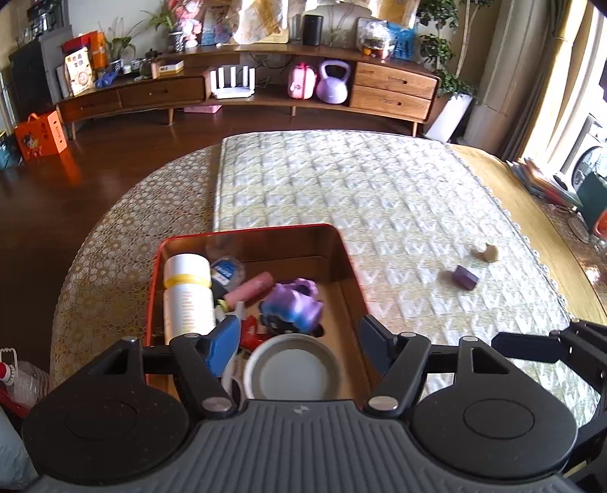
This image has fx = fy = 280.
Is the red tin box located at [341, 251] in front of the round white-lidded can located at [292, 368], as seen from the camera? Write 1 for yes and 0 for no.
0

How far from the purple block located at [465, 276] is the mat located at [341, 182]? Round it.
About 24 cm, straight-line.

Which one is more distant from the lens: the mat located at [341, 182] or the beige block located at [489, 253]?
The mat, it's more distant.

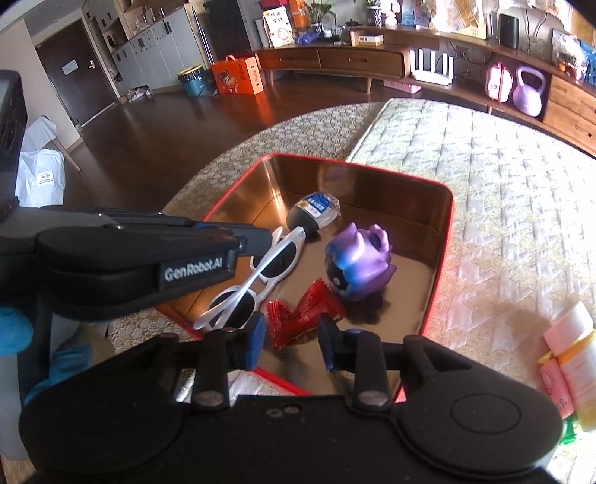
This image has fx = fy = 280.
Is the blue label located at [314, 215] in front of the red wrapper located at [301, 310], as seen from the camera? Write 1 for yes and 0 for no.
0

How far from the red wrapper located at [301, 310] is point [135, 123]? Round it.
About 311 cm, straight-line.

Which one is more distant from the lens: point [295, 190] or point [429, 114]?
Point [429, 114], it's more distant.

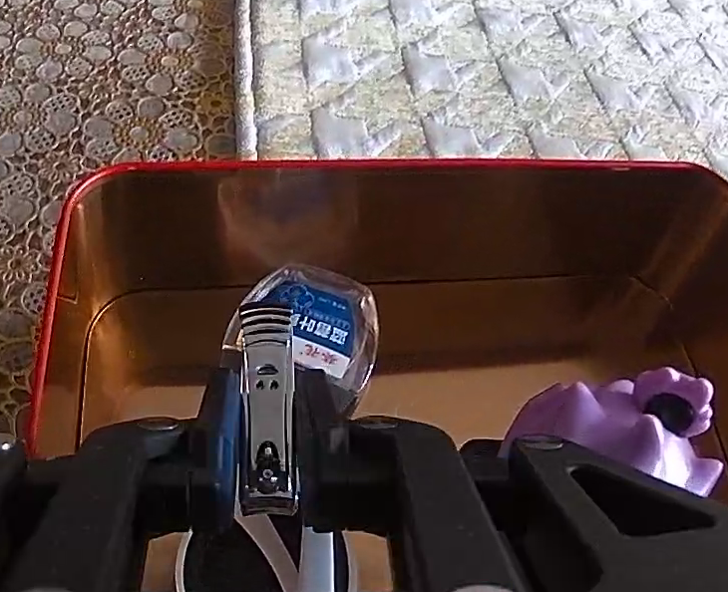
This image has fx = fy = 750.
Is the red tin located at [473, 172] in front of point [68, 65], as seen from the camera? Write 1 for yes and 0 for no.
1

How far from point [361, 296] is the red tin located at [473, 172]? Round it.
About 5 cm, straight-line.

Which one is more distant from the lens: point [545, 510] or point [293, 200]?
Point [293, 200], it's more distant.

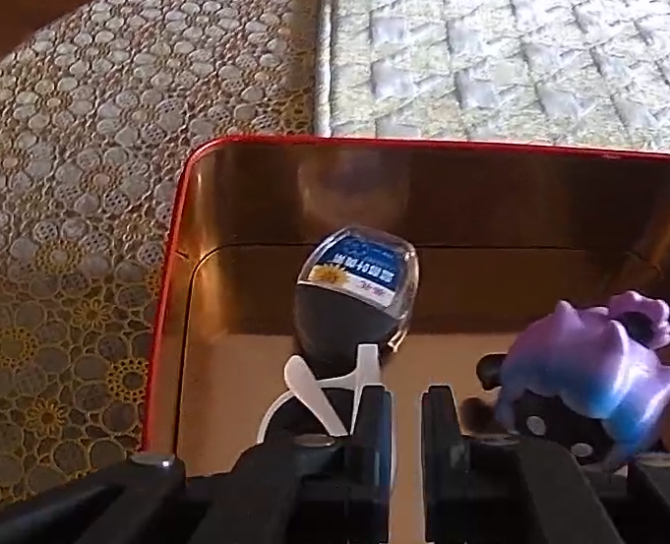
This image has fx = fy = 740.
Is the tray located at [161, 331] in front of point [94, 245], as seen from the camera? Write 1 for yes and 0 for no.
1

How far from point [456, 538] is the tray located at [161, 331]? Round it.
About 11 cm, straight-line.

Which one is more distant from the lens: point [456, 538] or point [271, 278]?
Point [271, 278], it's more distant.

